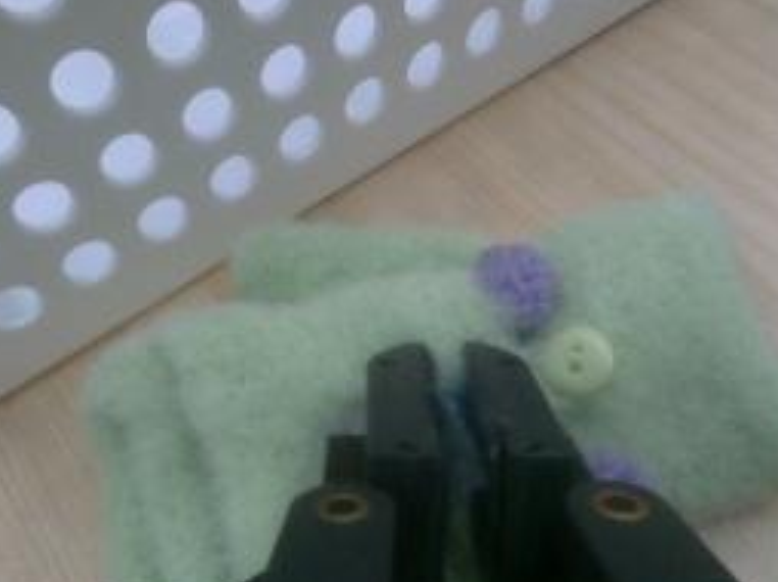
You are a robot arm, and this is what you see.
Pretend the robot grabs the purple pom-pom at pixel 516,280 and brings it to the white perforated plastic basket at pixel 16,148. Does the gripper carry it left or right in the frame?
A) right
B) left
B

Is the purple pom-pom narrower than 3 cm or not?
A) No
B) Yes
B

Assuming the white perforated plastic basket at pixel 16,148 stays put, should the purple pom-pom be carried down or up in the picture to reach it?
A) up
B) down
A

